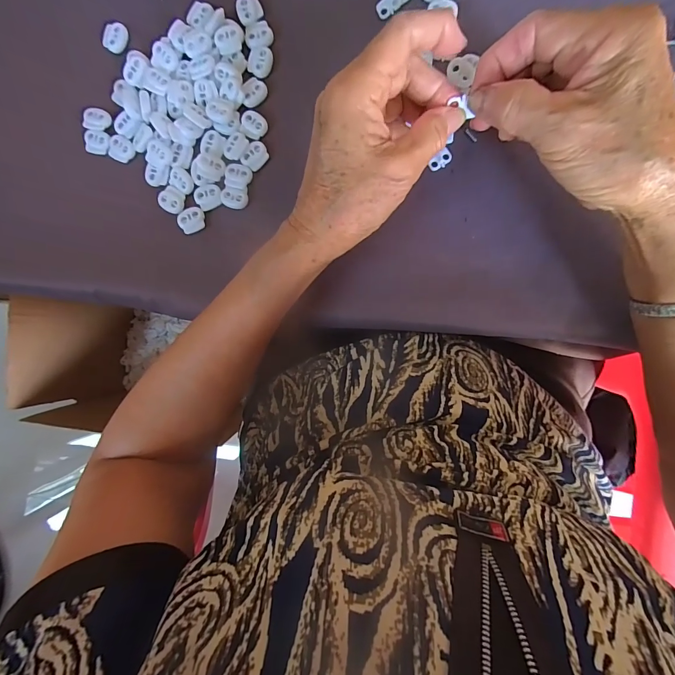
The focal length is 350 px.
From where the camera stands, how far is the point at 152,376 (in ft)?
0.824

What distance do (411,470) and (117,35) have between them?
40.6 centimetres

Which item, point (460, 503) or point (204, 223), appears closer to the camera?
point (460, 503)

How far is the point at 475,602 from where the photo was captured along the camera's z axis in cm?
15.0

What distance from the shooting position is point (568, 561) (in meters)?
0.174

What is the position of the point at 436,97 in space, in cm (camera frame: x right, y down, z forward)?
(5.8, -14.1, 20.7)

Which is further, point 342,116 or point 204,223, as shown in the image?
point 204,223

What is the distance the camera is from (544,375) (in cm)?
37.6

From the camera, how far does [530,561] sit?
6.77 inches

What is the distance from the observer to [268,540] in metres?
0.178

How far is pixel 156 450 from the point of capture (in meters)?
0.248

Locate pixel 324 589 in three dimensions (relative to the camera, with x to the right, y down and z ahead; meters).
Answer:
(-0.006, 0.106, 0.149)

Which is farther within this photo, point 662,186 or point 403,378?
point 403,378

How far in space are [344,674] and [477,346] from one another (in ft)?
0.807

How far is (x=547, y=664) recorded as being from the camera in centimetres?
13.5

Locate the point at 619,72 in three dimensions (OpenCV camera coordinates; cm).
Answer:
(13.0, -12.2, 16.3)

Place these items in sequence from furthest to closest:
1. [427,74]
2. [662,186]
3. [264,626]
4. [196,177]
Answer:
[196,177] > [427,74] > [662,186] > [264,626]

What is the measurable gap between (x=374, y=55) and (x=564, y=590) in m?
0.268

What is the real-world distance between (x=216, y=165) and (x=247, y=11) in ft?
0.402

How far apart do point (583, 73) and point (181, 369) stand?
28.2cm

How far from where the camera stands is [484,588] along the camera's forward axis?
15.5cm

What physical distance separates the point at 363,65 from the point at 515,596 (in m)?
0.258

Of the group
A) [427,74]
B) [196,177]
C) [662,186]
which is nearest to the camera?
[662,186]
